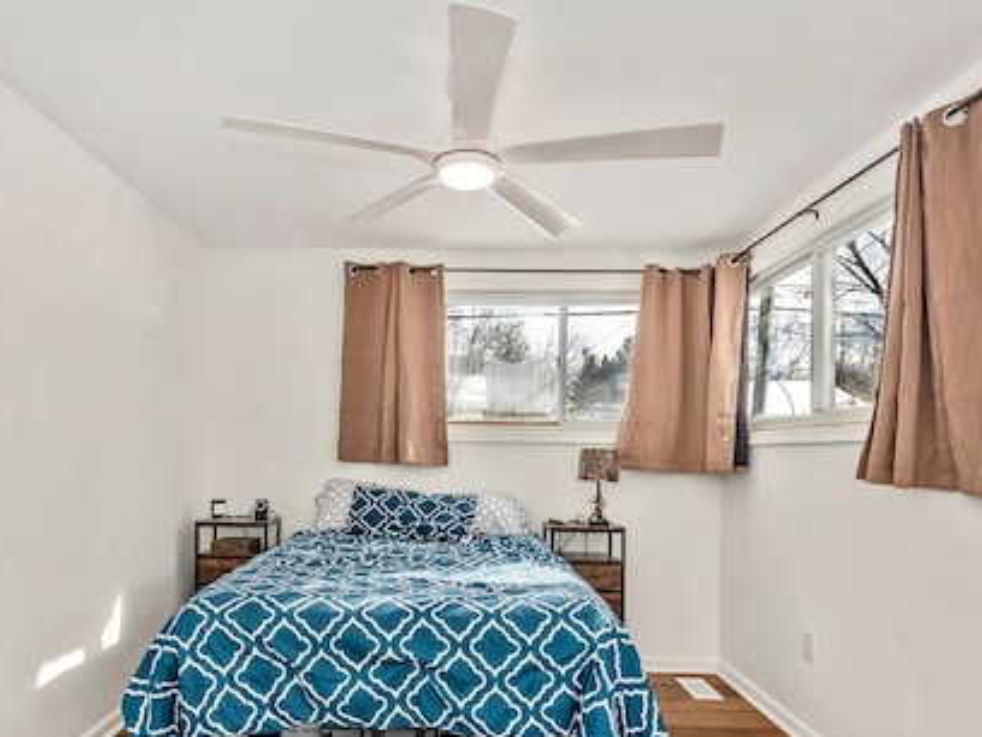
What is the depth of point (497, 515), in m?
3.871
